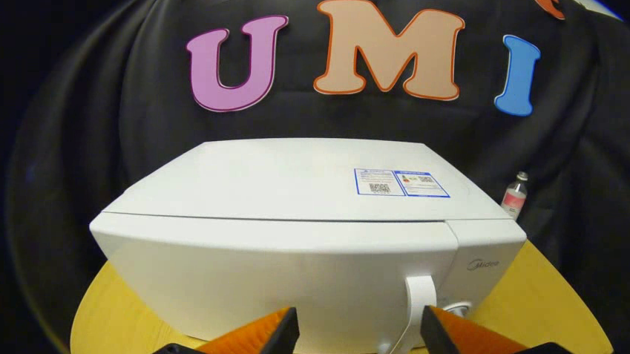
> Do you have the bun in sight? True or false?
False.
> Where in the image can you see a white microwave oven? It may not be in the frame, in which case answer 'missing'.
column 301, row 237
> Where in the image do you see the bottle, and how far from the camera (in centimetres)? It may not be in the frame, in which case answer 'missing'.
column 514, row 195, 38.2 cm
